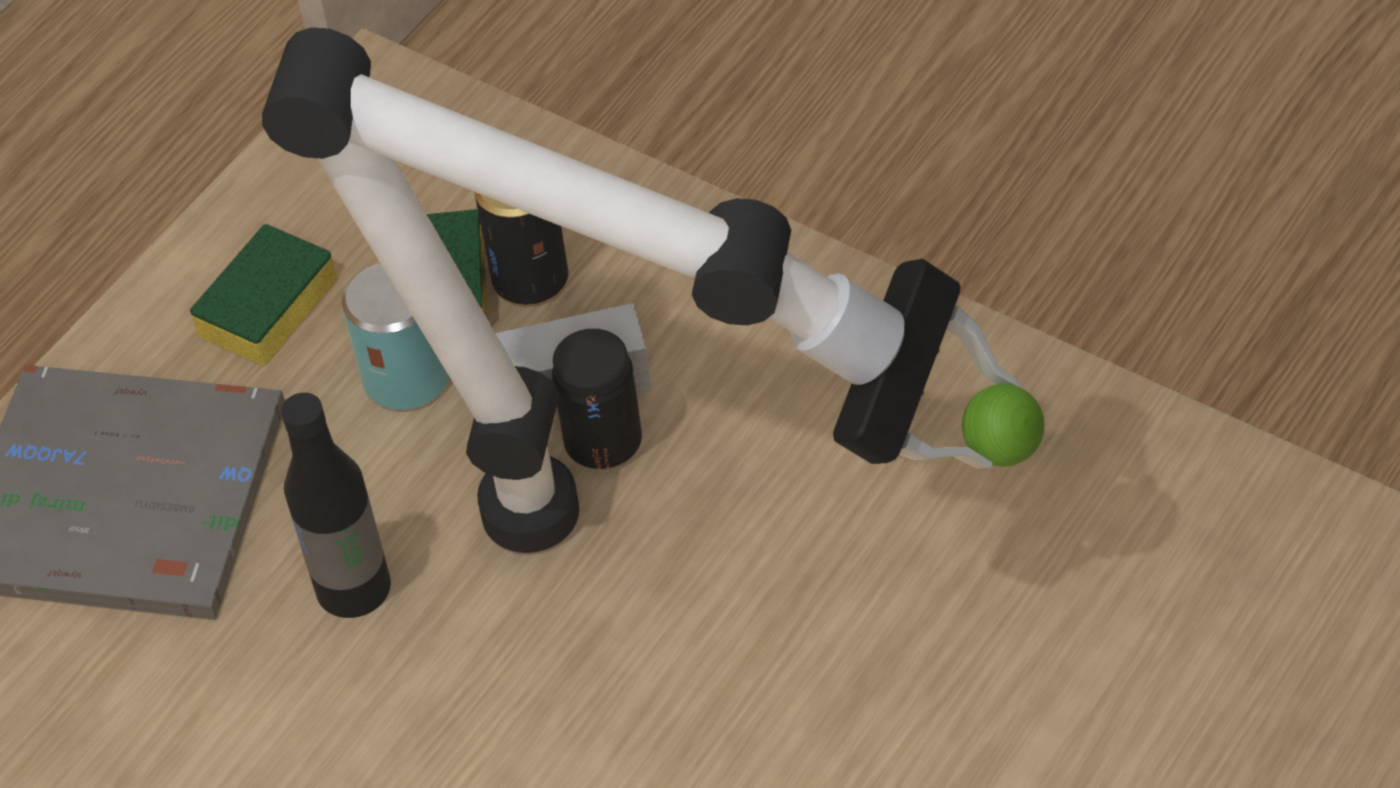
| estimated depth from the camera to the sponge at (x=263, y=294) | 2.40 meters |
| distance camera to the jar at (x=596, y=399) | 2.24 meters |
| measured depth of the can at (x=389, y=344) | 2.29 meters |
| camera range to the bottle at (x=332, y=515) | 2.13 meters |
